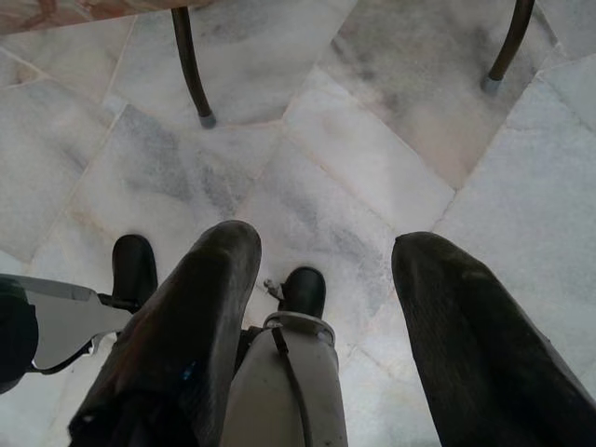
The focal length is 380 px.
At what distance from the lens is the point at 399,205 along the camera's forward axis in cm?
62.5

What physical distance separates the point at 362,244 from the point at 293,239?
0.12 metres

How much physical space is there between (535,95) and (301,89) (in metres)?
0.39

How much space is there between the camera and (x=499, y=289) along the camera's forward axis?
2.67 inches

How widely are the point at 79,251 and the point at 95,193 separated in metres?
0.11

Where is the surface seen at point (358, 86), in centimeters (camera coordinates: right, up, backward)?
(10.7, 22.6, -63.2)

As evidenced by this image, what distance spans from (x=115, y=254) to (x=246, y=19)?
46.6 cm

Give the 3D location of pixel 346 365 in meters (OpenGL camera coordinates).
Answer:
(0.085, -0.246, -0.625)

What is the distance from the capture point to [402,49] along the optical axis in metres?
0.63

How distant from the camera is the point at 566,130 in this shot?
611mm

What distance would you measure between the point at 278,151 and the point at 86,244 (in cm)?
37.8

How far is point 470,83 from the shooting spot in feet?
2.03

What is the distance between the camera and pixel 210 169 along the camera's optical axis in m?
0.65

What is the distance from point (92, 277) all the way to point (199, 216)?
220mm

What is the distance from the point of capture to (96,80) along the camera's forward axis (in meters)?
0.66

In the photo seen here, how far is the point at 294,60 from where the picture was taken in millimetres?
640

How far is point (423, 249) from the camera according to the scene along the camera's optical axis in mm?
88

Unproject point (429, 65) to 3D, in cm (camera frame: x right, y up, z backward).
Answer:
(22.5, 25.9, -62.4)
